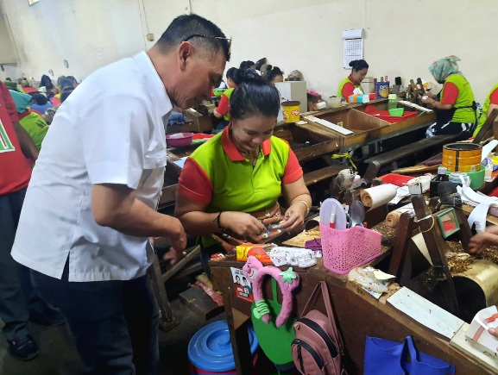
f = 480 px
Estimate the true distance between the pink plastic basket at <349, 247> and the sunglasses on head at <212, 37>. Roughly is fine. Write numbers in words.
Eighty centimetres
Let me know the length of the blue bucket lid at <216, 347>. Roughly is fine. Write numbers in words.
Thirty-two centimetres
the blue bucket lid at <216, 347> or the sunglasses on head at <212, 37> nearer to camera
The sunglasses on head
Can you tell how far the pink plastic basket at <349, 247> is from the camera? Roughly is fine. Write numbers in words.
One hundred forty-nine centimetres
